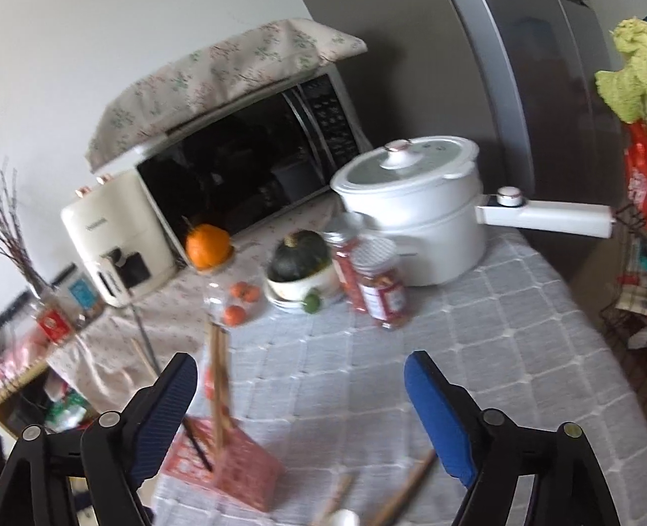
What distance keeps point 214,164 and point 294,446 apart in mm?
509

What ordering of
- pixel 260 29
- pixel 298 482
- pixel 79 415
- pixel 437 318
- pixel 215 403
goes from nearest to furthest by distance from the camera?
pixel 215 403, pixel 298 482, pixel 437 318, pixel 260 29, pixel 79 415

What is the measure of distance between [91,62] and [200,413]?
100.2 cm

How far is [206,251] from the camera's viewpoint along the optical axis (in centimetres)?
48.8

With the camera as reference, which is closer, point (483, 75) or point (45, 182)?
point (483, 75)

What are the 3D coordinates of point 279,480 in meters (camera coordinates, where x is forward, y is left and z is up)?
(0.275, 0.045, -0.240)

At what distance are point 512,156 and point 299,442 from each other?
0.586 m

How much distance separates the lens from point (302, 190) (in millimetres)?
649

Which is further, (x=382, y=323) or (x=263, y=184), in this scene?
(x=263, y=184)

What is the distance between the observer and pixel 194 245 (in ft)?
1.601

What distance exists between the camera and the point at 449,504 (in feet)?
0.641

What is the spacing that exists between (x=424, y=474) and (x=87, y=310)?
79.4 centimetres

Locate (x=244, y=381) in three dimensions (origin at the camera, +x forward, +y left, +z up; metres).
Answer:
(0.429, 0.117, -0.178)

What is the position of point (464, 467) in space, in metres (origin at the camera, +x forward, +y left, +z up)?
(0.061, -0.038, -0.053)

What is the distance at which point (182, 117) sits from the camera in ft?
1.569

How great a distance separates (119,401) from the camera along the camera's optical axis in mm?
663

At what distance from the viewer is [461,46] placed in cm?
41.9

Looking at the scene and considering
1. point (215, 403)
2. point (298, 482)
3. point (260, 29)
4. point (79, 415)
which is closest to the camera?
point (215, 403)

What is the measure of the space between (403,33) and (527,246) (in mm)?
503

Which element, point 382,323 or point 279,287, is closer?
point 382,323

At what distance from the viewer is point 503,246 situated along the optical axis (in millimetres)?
454

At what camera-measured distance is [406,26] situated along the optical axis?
49.2cm

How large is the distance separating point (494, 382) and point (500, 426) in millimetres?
273
